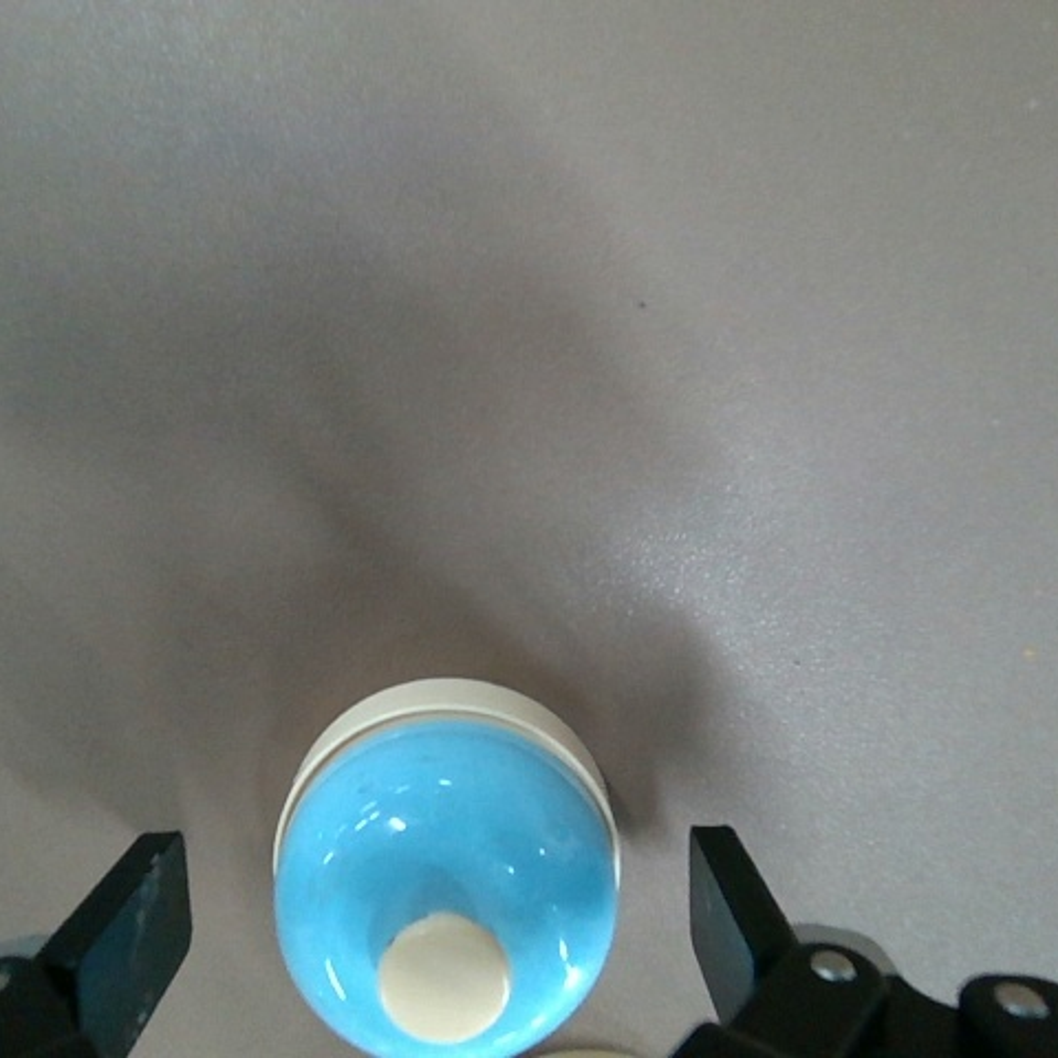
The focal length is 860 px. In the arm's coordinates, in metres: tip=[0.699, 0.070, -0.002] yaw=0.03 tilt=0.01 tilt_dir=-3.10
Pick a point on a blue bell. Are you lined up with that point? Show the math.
Blue bell: at (446, 873)
Spot straight below the gripper: (438, 843)
Offset right in the picture ≈ 0.003 m
Offset up in the picture ≈ 0.016 m, ignoring height (the point only appears below the landing spot because of the viewpoint)
Picture right, in the arm's axes = (cos(yaw), sin(yaw)) = (cos(0.03), sin(0.03)) = (1.000, 0.030)
Picture up, in the arm's axes = (-sin(yaw), cos(yaw)) = (-0.030, 1.000)
Move = offset right · picture right + offset up · picture up = 0.003 · (1.000, 0.030) + 0.016 · (-0.030, 1.000) = (0.003, 0.016) m
New position = tip + move = (0.699, 0.070) + (0.003, 0.016) = (0.702, 0.086) m
Length of the move = √(0.003² + 0.016²) = 0.016 m
Lined up (within 0.02 m)? 0.016 < 0.02, so yes
